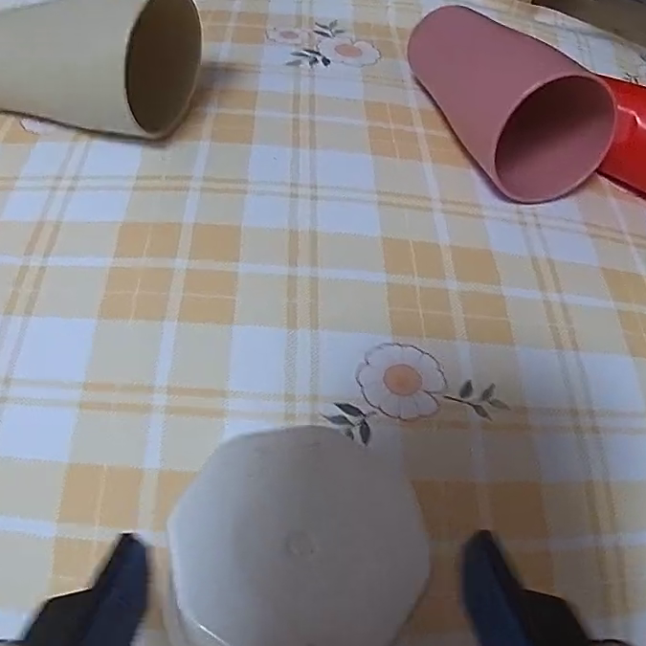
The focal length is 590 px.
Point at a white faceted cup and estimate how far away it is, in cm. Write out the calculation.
Position in the image: (298, 566)
Edge pixels: (167, 566), (429, 566)
Size in pixels = 429 - 167 = 262 px
Physical size ~ 4.6 cm
Depth = focal length * physical size / size in pixels = 590 * 4.6 / 262 = 10.4 cm
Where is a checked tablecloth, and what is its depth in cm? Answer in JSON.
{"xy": [116, 288], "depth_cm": 20.7}
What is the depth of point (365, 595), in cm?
9.7
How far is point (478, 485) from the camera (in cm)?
18.4
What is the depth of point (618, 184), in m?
0.28
